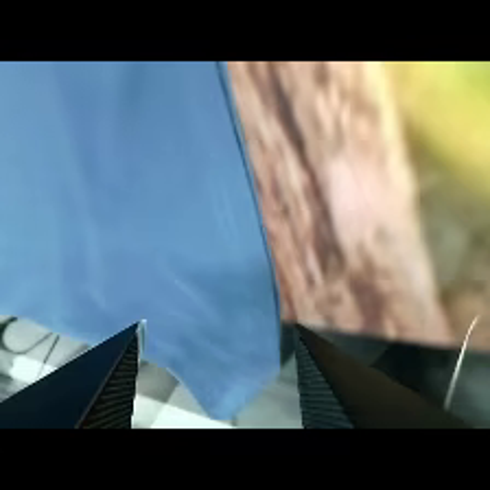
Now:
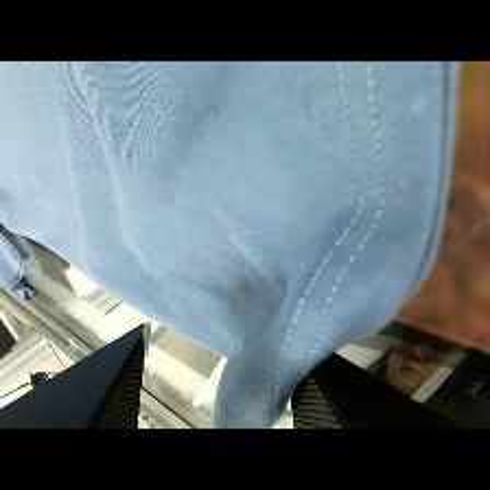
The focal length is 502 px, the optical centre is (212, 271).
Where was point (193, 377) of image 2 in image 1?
[154, 410]
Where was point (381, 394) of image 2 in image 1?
on the gripper
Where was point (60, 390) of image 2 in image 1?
on the gripper
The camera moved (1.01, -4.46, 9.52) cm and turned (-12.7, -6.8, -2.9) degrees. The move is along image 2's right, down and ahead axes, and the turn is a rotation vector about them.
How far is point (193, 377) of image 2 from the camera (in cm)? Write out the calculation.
Same point in image 1: (154, 410)
Lens distortion: small
Without the rotation = (154, 410) rotated by (12.7, 6.8, 2.9) degrees = (211, 293)
Disparity in y = 293 - 377 = -84 px
Pixels from centre = 293 - 271 = 22 px
Depth = (focal length * move down - pixels from centre * move ahead) / disparity = (502 * (-4.46) - 22 * 9.52) / (-84) = (-2238.92 - 209.44) / (-84) = -2448.36 / (-84) = 29.1 cm
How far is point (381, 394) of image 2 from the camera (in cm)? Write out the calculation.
Same point in image 1: it moves with the camera, so can't triangulate
Depth by eye ~ 13.7 cm
